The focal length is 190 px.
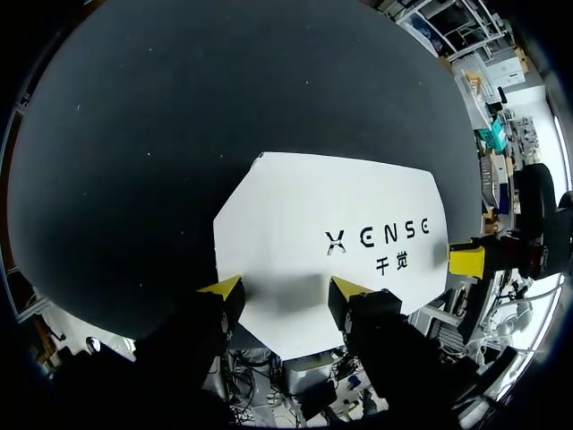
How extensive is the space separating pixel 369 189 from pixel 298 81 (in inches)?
5.18

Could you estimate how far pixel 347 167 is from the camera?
144 millimetres

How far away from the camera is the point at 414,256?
0.160 metres

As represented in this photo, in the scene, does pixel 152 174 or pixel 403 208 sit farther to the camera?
pixel 403 208

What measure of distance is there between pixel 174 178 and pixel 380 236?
180 mm

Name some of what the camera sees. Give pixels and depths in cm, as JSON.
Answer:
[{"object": "box", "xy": [330, 224], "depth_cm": 13.7}]

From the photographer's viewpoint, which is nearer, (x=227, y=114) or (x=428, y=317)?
(x=227, y=114)

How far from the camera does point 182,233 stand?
135mm

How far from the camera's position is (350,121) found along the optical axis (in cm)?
18.1

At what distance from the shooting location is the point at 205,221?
0.141 meters

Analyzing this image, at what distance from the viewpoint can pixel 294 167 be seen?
0.132m

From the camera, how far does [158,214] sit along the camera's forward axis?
5.05 inches

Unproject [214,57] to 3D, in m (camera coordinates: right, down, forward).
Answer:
(-0.077, -0.160, 0.137)

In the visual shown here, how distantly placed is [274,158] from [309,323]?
0.128 meters

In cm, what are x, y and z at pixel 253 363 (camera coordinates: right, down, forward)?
(-18.1, 80.9, 75.1)

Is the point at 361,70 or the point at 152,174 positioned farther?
the point at 361,70

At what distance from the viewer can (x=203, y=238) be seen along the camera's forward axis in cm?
14.0

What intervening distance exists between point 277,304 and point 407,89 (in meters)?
0.356
